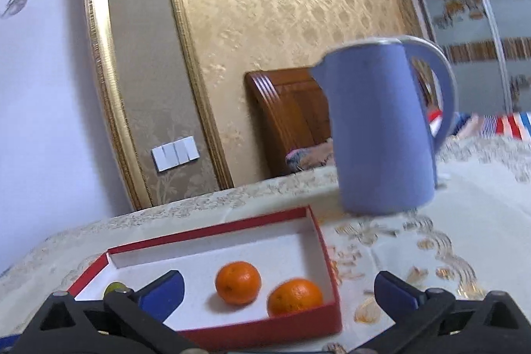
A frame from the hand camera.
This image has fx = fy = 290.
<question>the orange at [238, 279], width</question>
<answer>Close to 4.4 centimeters.</answer>
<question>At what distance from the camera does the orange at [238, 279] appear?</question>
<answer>Depth: 25.7 centimeters.</answer>
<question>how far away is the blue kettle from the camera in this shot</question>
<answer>Looks like 35.3 centimeters.</answer>
